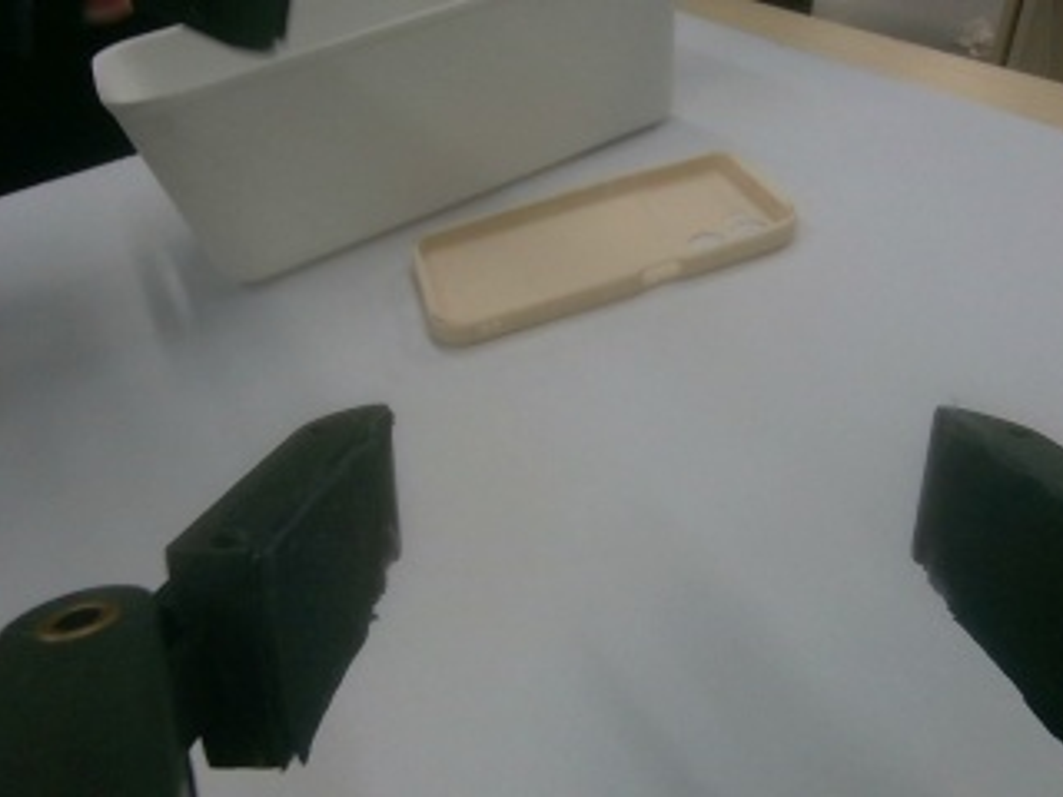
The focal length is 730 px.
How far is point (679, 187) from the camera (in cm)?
36.4
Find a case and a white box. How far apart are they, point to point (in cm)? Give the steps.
Case: at (606, 247), depth ~ 33.4 cm
White box: at (390, 117), depth ~ 32.9 cm
Difference in the image plane ~ 11.5 cm
Depth difference = 33.4 - 32.9 = 0.5 cm
Distance = sqrt(difference in the image plane**2 + depth difference**2) = sqrt(11.5**2 + 0.5**2) = 11.5 cm
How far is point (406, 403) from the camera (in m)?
0.278
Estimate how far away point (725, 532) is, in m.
0.221
